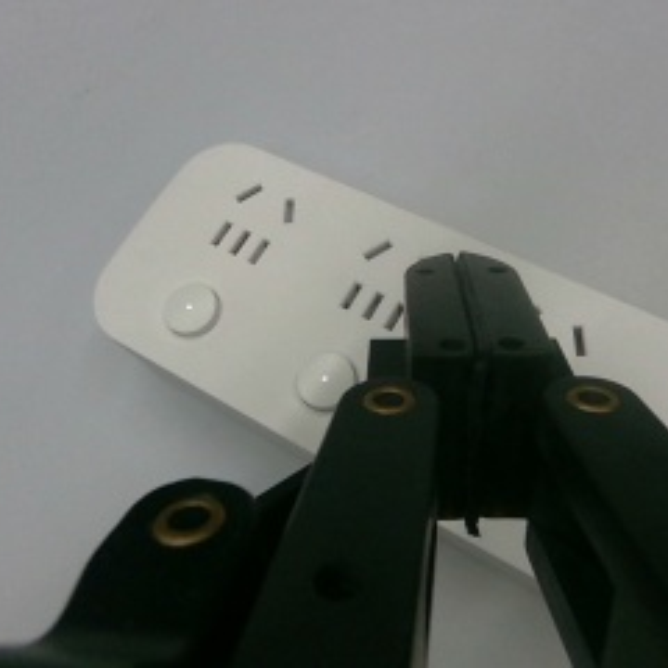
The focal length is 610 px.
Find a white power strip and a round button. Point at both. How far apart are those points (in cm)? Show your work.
White power strip: at (243, 296), depth ≈ 15.9 cm
Round button: at (327, 379), depth ≈ 14.7 cm
Difference in the image plane ≈ 3.2 cm
Depth difference = 15.9 - 14.7 = 1.2 cm
Total distance = √(difference in the image plane² + depth difference²) = √(3.2² + 1.2²) = 3.4 cm
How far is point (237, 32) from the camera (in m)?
0.237
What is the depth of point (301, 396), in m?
0.147
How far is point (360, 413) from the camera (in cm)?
7.2
